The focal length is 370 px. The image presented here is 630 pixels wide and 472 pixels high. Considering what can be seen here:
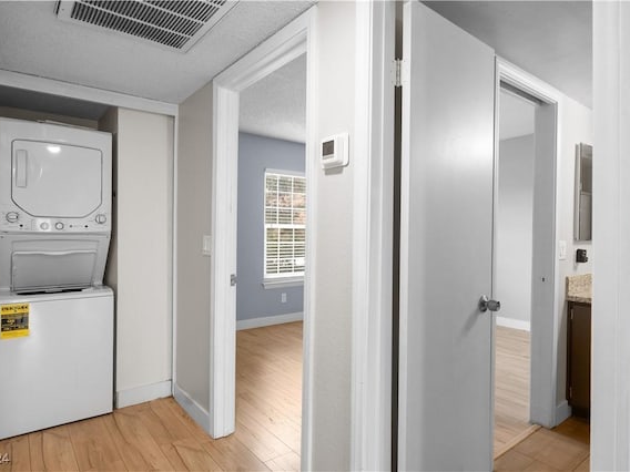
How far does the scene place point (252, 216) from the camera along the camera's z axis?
15.8 ft

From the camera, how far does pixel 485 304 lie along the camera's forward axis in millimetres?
1648

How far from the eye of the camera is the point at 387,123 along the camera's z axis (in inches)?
51.9

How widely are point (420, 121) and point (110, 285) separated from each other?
2.53 metres

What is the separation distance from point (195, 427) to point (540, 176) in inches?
112

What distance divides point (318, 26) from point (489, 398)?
5.87 ft

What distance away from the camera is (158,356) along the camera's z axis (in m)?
2.80

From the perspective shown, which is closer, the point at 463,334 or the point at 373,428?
the point at 373,428

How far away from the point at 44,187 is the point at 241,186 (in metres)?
2.50

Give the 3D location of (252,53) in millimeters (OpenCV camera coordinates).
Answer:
(-329, -954, 1926)

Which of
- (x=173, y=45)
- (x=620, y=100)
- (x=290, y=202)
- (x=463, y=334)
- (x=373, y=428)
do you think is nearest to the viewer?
(x=620, y=100)

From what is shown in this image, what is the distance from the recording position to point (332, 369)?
1.43 m

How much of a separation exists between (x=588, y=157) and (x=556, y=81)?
2.47 ft

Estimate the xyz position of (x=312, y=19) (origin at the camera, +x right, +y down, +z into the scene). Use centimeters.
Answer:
(-1, -90, 154)

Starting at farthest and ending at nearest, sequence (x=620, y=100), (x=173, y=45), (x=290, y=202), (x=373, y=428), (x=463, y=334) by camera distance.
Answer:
(x=290, y=202), (x=173, y=45), (x=463, y=334), (x=373, y=428), (x=620, y=100)

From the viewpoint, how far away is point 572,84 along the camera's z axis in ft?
8.14

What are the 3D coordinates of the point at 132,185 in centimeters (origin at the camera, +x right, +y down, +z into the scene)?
(-135, -37, 270)

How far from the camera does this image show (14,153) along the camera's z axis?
224cm

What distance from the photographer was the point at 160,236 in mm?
2827

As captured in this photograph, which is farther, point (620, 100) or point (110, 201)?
point (110, 201)

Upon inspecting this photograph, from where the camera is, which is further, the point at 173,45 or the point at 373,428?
the point at 173,45

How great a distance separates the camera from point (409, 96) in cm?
131

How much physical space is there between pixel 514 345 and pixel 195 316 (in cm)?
368
